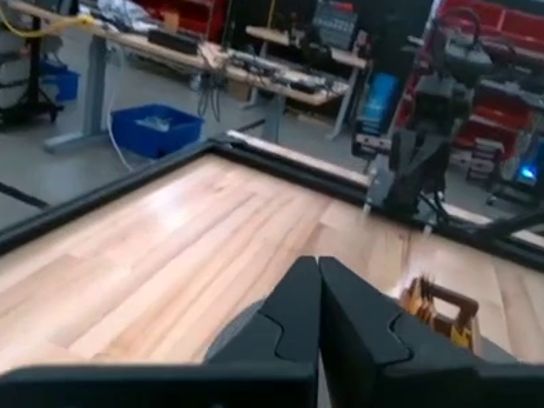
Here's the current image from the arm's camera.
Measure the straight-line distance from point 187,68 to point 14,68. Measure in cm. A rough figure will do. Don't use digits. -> one hundred thirty-one centimetres
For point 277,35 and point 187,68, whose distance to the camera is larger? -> point 277,35
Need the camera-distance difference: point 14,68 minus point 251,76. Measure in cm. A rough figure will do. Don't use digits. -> sixty-six centimetres
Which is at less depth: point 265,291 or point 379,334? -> point 379,334
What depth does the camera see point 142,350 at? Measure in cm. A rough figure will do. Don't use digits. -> thirty-eight centimetres
